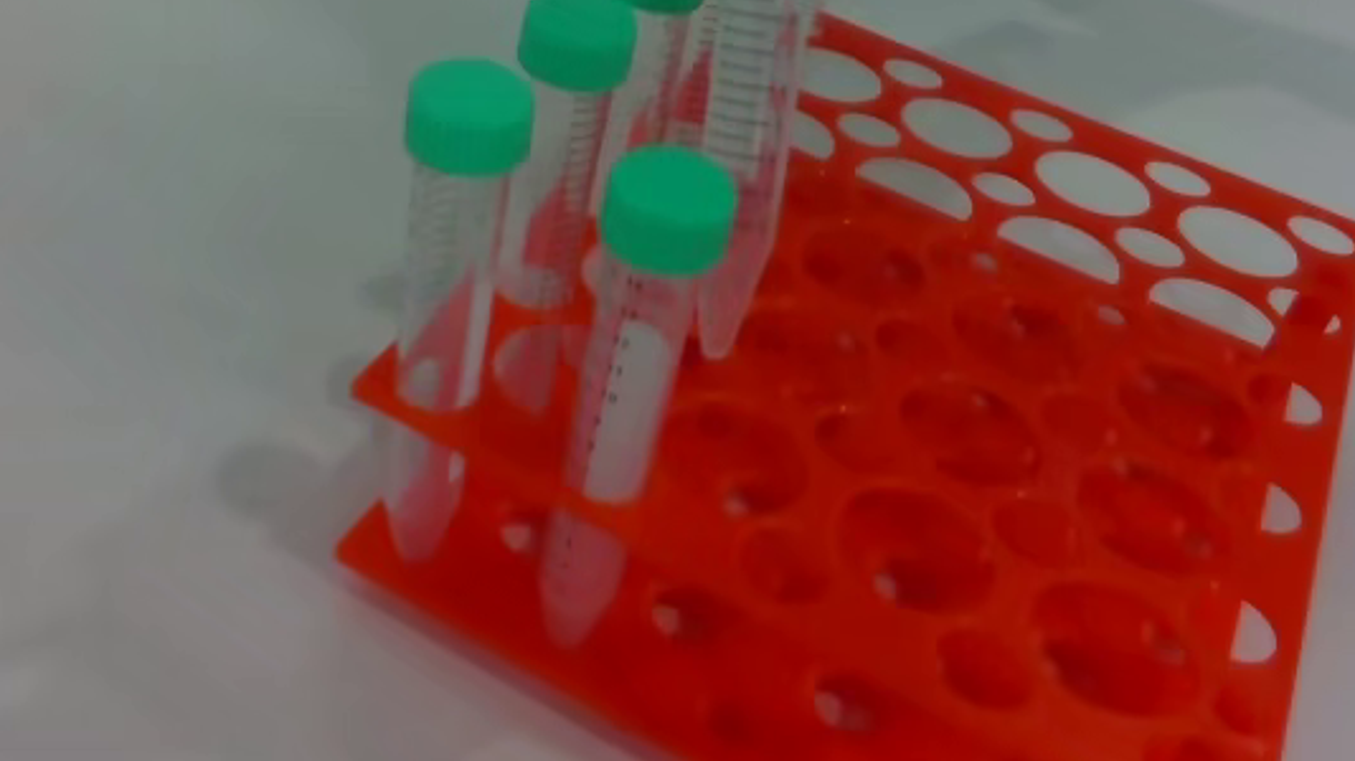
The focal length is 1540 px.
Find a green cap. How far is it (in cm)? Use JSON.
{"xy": [671, 201], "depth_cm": 23.7}
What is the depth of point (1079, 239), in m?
0.454
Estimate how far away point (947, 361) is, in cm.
31.8
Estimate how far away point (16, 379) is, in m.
0.339
